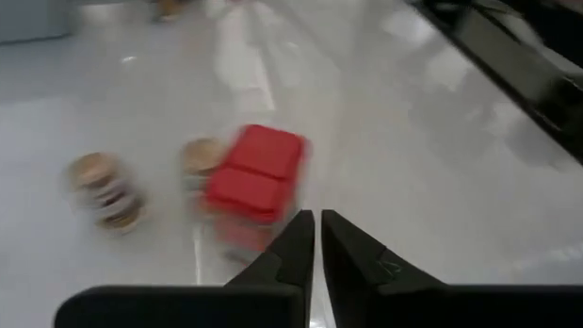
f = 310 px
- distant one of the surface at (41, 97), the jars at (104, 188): surface at (41, 97)
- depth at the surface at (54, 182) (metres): 0.253
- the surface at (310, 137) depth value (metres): 0.297
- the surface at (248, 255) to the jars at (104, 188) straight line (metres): 0.104
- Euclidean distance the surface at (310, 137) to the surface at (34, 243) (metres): 0.236
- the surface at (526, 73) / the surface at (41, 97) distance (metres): 0.564
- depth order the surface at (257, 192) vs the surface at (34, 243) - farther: surface at (34, 243)
